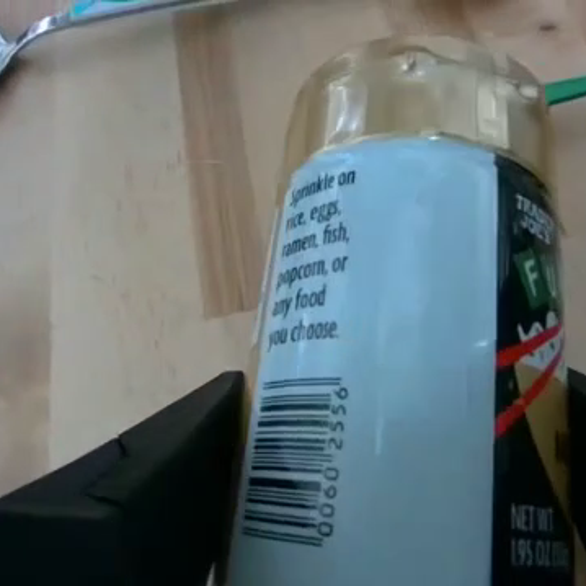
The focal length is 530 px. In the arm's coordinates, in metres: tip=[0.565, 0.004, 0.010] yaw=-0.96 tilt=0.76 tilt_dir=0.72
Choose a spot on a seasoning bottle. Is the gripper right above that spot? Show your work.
Seasoning bottle: at (408, 325)
Spot straight below the gripper: (389, 391)
Offset right in the picture ~ 0.005 m
Offset up in the picture ~ 0.002 m
Picture right, in the arm's axes = (cos(yaw), sin(yaw)) = (cos(-0.96), sin(-0.96)) = (0.574, -0.819)
Picture up, in the arm's axes = (-sin(yaw), cos(yaw)) = (0.819, 0.574)
Move = offset right * picture right + offset up * picture up = 0.005 * (0.574, -0.819) + 0.002 * (0.819, 0.574) = (0.005, -0.003) m
New position = tip + move = (0.565, 0.004) + (0.005, -0.003) = (0.570, 0.001) m
Distance to move = sqrt(0.005**2 + (-0.003)**2) = 0.006 m
Lined up (within 0.02 m)? 0.006 < 0.02, so yes
